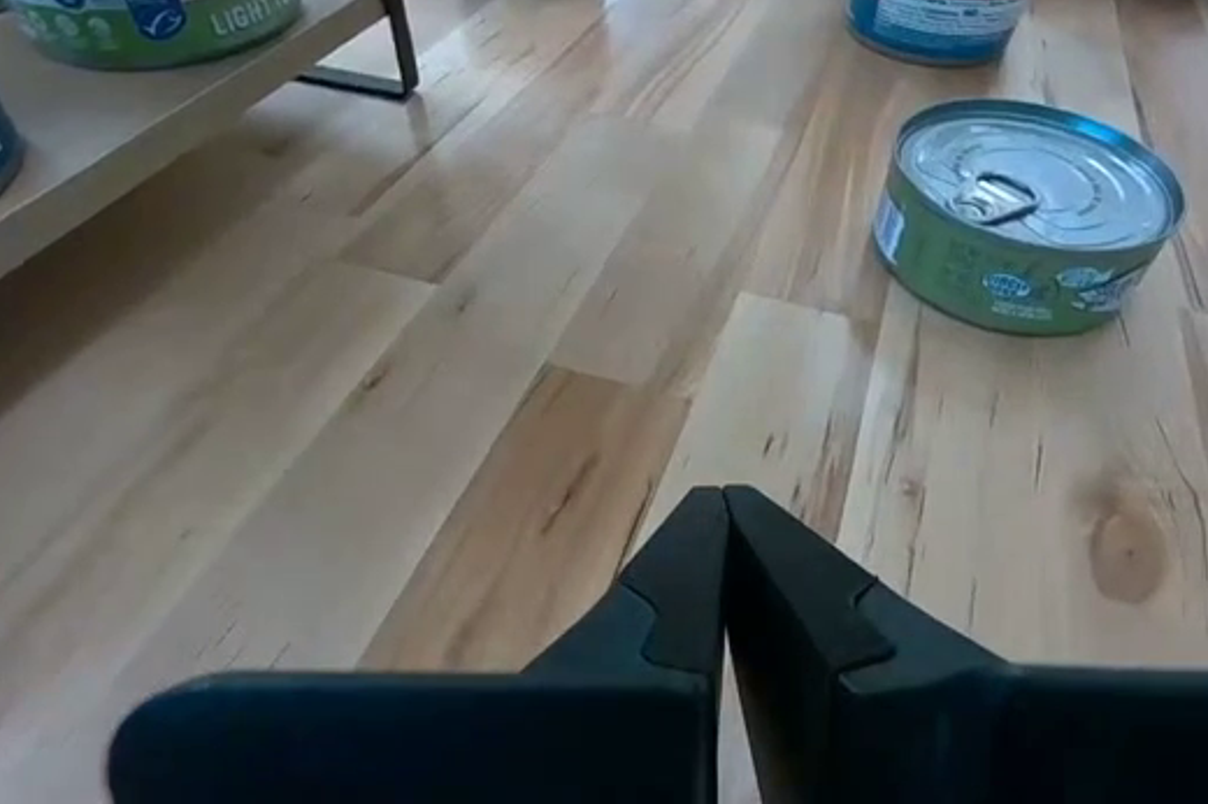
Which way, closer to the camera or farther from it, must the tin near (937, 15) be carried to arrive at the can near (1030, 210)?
Closer

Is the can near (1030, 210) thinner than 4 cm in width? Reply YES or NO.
NO

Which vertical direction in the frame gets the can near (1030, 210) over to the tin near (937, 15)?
Up

